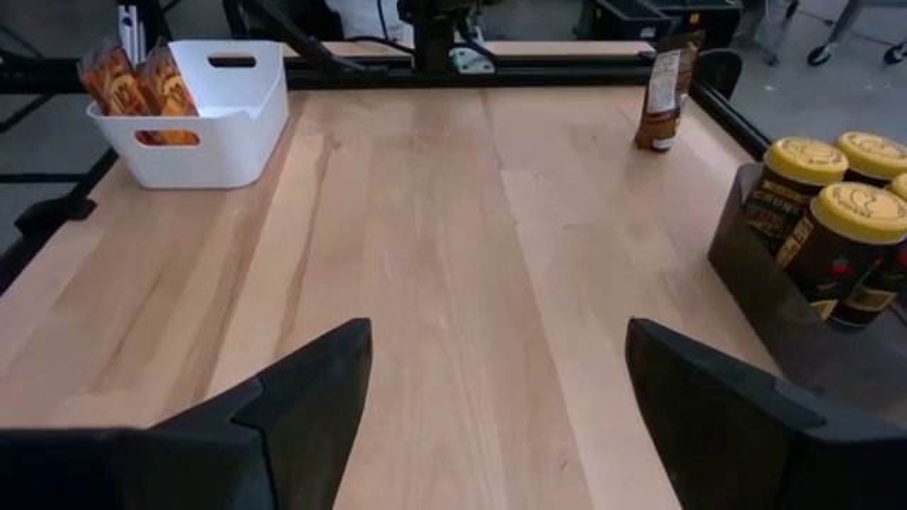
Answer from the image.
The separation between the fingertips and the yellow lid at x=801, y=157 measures 32.2 centimetres.
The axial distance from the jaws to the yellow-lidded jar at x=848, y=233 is 16.8 centimetres.
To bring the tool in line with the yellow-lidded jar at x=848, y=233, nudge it right.
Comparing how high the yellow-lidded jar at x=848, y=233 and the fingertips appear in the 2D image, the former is higher.
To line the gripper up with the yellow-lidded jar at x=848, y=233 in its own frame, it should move 22.6 centimetres right and 2.8 centimetres down.
